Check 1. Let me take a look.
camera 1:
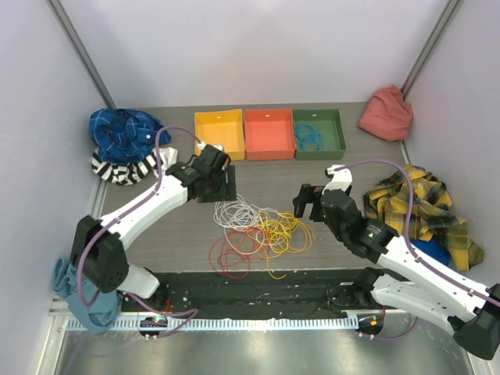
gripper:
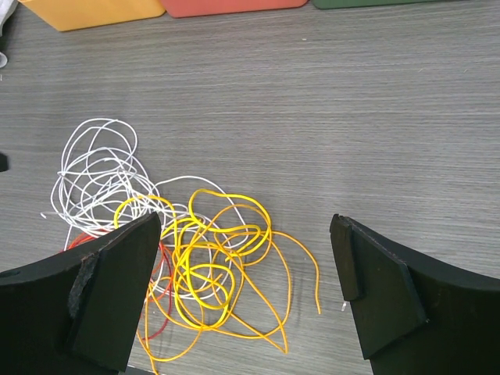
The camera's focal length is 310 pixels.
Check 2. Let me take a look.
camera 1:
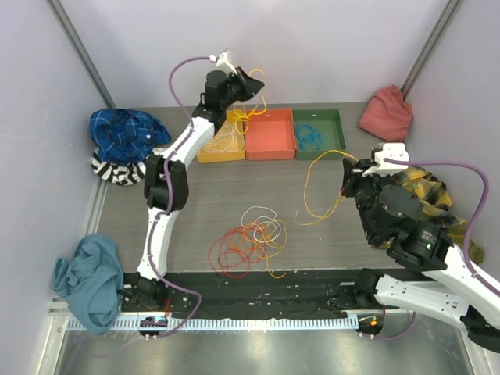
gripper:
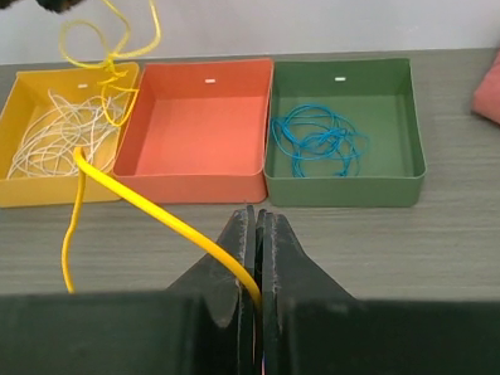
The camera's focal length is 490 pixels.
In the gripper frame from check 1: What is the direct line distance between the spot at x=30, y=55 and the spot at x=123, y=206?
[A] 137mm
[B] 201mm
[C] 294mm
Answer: C
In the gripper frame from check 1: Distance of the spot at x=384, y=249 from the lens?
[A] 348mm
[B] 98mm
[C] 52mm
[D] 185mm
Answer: B
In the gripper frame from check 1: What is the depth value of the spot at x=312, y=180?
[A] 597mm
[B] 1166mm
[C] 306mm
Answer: C
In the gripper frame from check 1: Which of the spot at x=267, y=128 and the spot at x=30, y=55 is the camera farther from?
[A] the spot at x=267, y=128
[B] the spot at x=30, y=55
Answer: B
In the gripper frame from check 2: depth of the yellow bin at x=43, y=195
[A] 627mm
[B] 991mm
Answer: A
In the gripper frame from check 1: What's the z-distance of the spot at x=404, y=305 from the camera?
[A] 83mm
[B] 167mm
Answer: A
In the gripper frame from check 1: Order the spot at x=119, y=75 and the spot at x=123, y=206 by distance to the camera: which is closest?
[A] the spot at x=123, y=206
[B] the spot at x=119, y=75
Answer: A
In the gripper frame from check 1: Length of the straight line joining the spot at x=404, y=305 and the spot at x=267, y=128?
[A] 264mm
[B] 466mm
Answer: A
